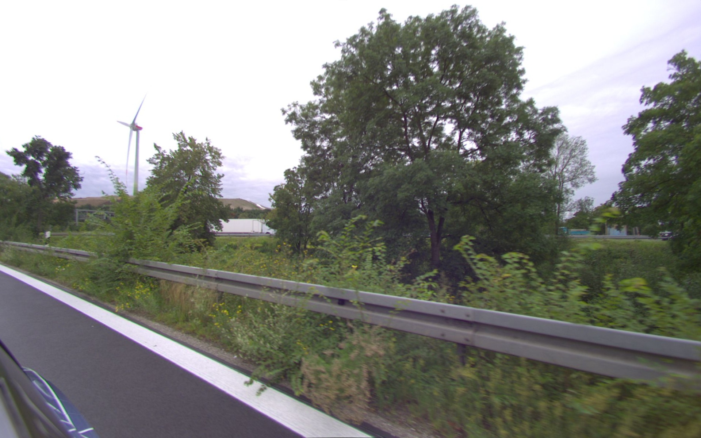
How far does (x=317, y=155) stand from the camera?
24601 millimetres

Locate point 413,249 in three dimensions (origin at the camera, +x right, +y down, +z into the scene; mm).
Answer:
(2541, 1127, 13470)

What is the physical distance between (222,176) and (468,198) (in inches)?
954

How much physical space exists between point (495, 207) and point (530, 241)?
6.86 ft

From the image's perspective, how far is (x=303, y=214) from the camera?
43.4m

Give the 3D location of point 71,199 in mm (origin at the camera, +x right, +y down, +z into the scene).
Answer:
(-49160, -3176, 65482)

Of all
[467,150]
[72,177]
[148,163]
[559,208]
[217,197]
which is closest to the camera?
[559,208]

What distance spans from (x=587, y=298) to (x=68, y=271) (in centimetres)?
3016

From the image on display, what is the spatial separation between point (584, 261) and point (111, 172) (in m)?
8.84

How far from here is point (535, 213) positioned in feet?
42.9

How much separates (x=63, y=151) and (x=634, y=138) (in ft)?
154

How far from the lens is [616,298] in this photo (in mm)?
24079

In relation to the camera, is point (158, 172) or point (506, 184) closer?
point (506, 184)

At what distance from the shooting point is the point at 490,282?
16.2 m

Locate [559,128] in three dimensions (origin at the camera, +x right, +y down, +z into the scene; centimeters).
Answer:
(966, -392, 1642)

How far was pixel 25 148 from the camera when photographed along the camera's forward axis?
1465 inches

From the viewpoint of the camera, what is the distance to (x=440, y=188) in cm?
1286

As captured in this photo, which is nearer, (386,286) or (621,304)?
(621,304)

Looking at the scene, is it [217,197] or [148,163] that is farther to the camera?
[217,197]

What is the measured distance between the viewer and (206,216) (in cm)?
3385

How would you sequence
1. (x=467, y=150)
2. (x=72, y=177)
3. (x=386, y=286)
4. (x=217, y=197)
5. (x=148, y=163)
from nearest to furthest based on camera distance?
(x=467, y=150) < (x=148, y=163) < (x=217, y=197) < (x=72, y=177) < (x=386, y=286)

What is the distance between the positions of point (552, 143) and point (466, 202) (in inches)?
179

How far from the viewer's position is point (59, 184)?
3882cm
